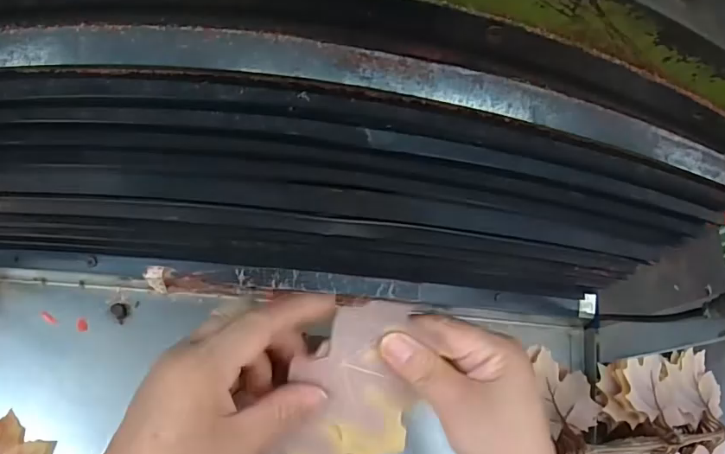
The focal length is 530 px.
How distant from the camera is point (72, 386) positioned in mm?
322

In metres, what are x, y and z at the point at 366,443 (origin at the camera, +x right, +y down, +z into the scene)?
(0.004, 0.119, 0.277)

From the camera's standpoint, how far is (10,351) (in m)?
0.32

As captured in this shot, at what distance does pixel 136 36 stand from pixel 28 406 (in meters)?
0.28

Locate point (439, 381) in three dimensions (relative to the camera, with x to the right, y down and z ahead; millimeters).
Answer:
(40, 77, 260)

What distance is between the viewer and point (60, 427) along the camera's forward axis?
0.31 metres

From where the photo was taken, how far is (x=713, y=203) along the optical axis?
25.8 cm

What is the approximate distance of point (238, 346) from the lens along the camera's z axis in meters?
0.22

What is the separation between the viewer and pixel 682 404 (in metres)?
0.39

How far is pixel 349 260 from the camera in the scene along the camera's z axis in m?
0.35

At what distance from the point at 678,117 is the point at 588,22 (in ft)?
0.25

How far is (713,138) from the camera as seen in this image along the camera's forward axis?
0.21 meters

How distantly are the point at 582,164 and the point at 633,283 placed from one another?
30.5 cm

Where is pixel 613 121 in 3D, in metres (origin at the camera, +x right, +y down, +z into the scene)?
(0.112, -0.051, 0.217)

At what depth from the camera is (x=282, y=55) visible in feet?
0.61
